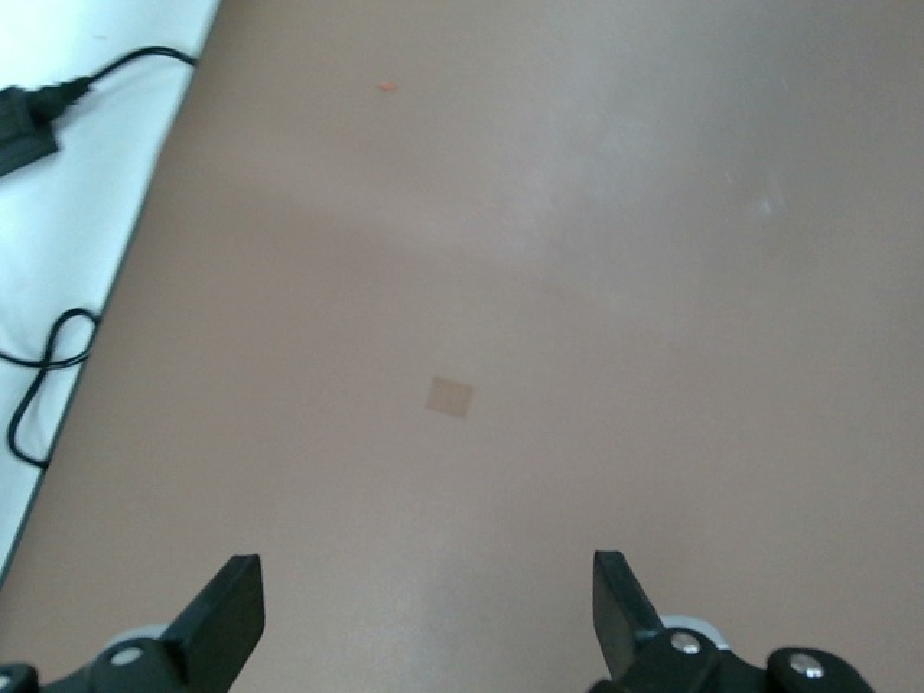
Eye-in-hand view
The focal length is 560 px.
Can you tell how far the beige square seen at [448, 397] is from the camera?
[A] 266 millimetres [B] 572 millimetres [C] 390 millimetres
C
